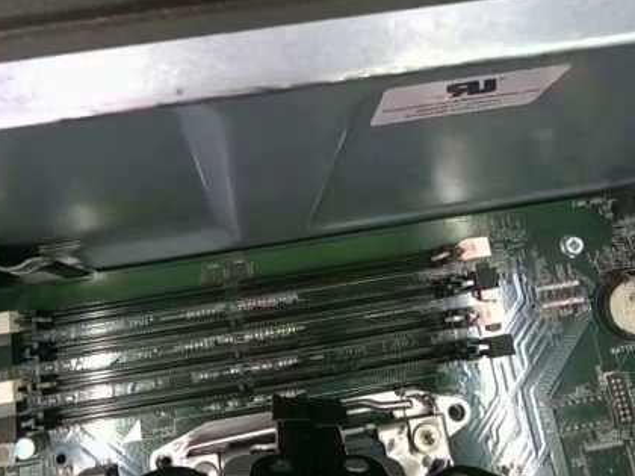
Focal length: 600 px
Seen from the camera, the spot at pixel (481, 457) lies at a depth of 20.1 cm.
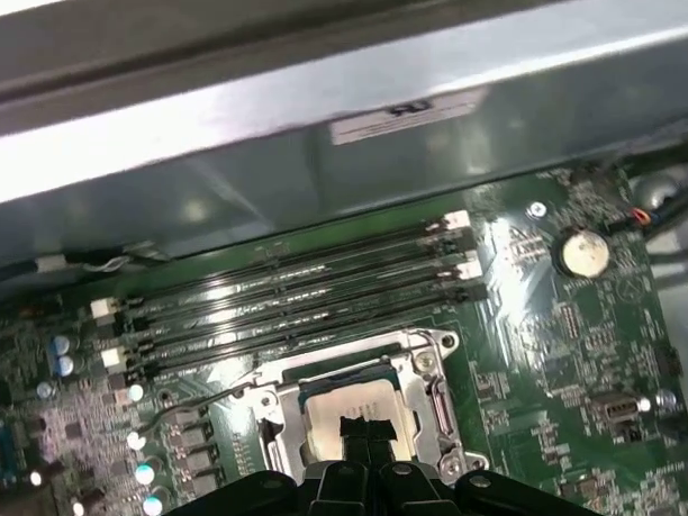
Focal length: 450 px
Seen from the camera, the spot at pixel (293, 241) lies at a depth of 19.6 cm.
